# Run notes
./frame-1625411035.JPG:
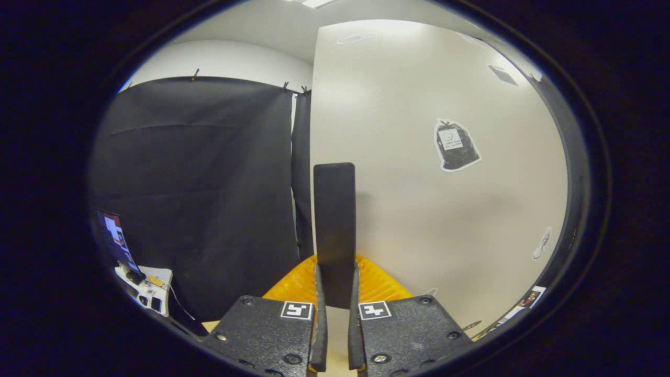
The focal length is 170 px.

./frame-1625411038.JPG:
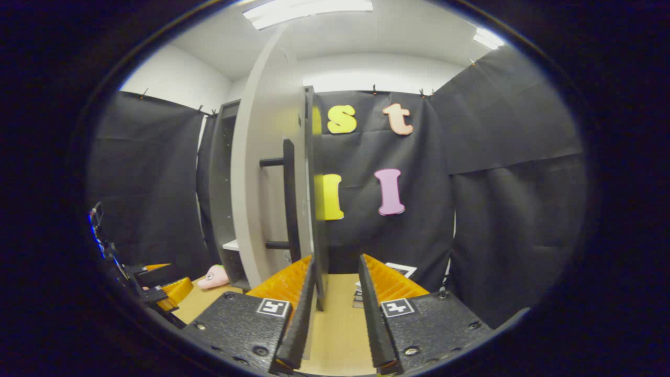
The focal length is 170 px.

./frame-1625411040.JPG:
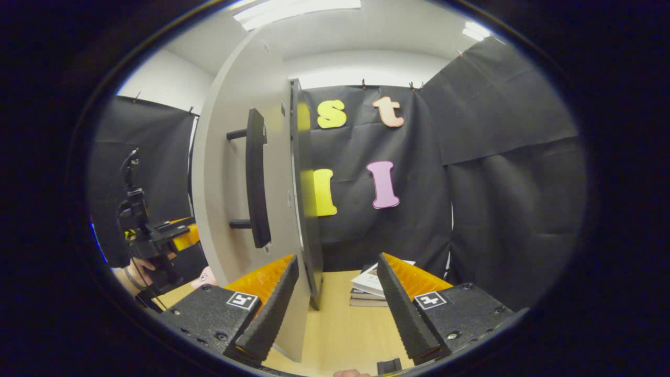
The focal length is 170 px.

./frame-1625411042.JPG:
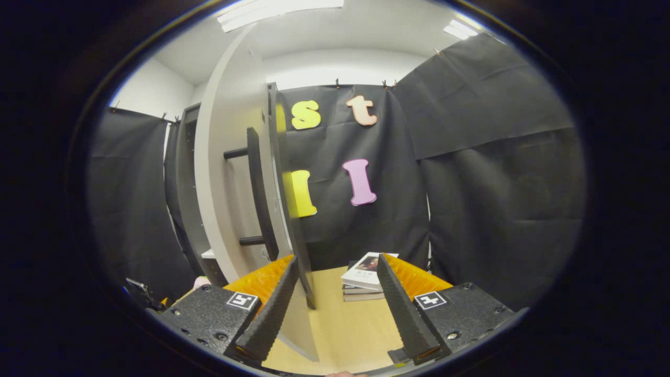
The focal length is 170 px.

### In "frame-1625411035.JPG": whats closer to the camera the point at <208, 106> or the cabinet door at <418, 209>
The cabinet door at <418, 209>.

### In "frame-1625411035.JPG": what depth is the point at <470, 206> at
99 mm.

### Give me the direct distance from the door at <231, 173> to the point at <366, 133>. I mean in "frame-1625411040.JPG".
897 mm.

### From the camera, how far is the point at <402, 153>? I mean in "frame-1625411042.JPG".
940 mm.

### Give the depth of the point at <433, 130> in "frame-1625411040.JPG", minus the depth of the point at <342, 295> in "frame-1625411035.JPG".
722 mm.

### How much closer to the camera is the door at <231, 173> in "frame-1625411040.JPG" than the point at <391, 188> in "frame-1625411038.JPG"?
766 mm.

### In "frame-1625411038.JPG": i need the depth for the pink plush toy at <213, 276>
537 mm.

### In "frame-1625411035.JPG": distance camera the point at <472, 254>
94 mm.

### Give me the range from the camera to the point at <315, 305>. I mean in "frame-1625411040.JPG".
510 mm.

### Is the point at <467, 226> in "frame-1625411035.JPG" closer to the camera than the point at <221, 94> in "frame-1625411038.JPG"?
Yes.

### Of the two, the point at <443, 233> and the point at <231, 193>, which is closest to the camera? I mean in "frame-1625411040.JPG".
The point at <231, 193>.

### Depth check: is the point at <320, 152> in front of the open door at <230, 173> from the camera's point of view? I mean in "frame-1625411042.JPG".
No.

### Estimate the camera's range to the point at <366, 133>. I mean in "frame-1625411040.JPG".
915 mm.

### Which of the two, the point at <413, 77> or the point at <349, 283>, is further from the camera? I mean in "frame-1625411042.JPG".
The point at <413, 77>.

